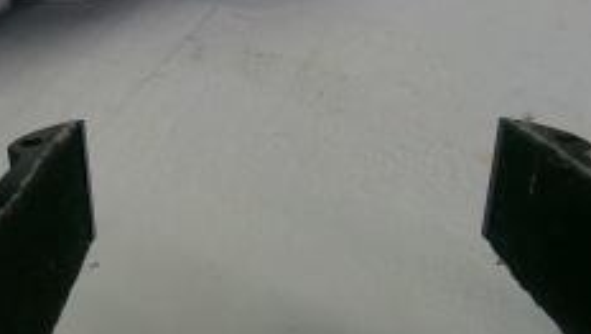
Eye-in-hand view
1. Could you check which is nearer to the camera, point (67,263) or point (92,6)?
point (67,263)
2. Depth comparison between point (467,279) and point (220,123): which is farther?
point (220,123)
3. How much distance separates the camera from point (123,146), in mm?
185 mm
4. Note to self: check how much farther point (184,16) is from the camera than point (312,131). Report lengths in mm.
52 mm
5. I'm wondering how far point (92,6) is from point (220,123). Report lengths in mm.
110 mm
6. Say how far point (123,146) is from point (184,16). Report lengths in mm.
78 mm
